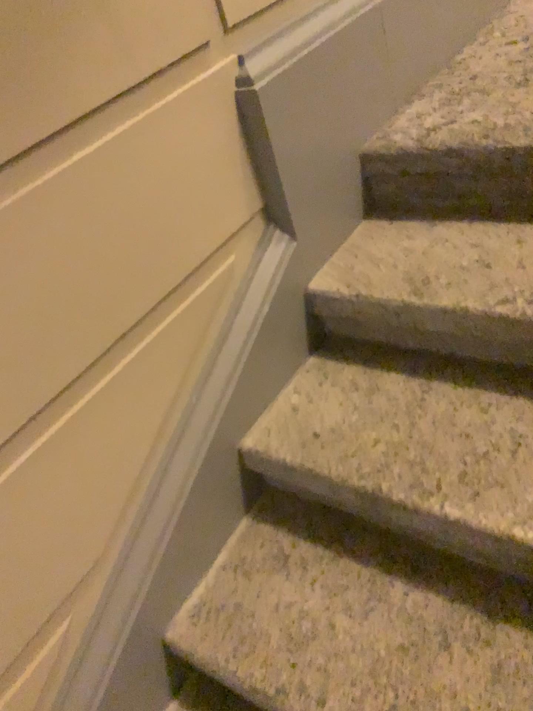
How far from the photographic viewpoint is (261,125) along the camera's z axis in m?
1.10

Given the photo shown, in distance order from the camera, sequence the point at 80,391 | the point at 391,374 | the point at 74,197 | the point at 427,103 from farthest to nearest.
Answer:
the point at 427,103, the point at 391,374, the point at 80,391, the point at 74,197

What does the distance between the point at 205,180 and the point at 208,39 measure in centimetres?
23

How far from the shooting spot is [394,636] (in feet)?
3.18

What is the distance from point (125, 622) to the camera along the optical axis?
1.03m

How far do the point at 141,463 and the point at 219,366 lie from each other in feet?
0.77

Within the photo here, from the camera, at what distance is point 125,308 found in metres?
0.97

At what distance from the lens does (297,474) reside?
1120 mm

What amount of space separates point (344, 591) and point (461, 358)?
0.50 meters

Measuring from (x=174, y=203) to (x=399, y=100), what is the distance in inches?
31.2

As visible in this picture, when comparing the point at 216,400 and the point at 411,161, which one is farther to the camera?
the point at 411,161

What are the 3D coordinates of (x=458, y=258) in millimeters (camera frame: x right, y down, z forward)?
(387, -180, 1196)

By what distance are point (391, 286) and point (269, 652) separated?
2.32 ft

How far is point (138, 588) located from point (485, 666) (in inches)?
22.8

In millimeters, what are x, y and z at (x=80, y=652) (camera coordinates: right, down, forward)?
(-312, 515, 1008)

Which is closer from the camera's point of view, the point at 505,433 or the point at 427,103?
the point at 505,433

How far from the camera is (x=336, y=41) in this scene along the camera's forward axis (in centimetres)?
124

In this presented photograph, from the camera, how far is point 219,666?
1.03 metres

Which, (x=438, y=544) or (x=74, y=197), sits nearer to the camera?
(x=74, y=197)

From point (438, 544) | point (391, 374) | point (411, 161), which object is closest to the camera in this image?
point (438, 544)

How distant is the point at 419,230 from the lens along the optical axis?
4.34 feet

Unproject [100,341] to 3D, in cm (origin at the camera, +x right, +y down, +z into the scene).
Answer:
(-26, -1, 93)

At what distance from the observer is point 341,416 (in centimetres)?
116
